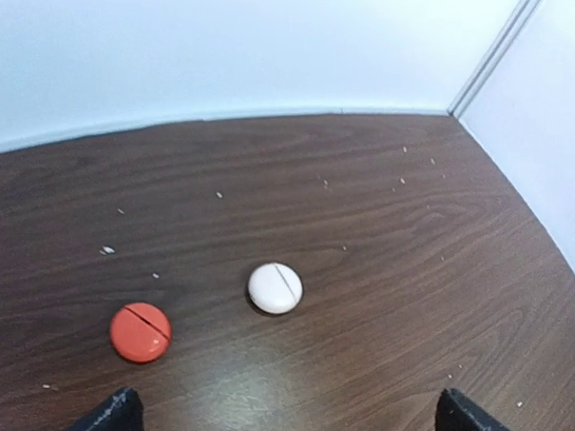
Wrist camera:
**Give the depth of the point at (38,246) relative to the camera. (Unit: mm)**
Around 289 mm.

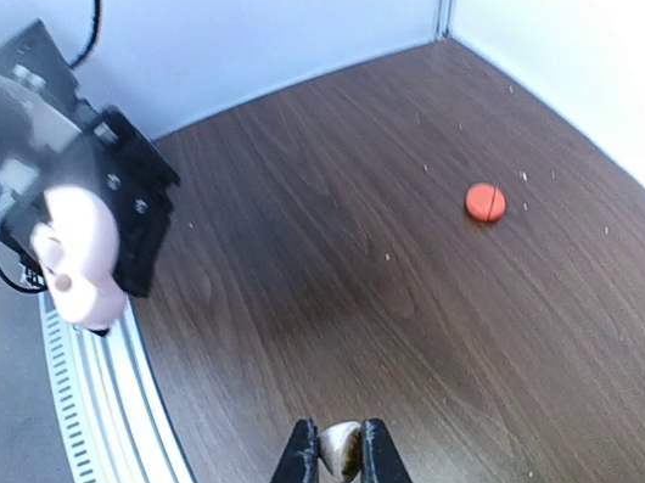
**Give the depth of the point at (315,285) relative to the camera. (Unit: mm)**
Around 449 mm.

